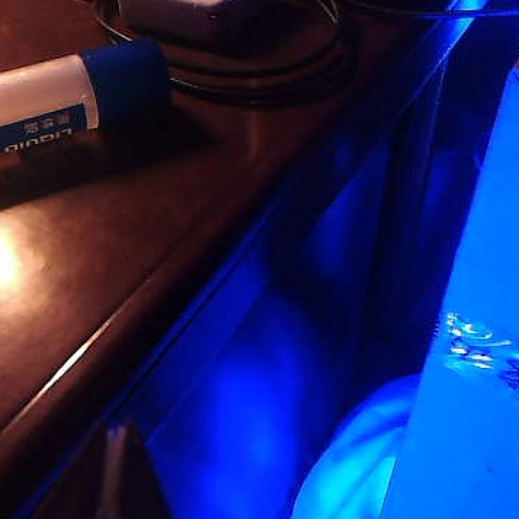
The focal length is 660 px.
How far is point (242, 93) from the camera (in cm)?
35.7
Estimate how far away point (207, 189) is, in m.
0.295
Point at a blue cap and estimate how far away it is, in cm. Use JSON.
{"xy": [128, 73], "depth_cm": 32.4}
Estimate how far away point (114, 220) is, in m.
0.282
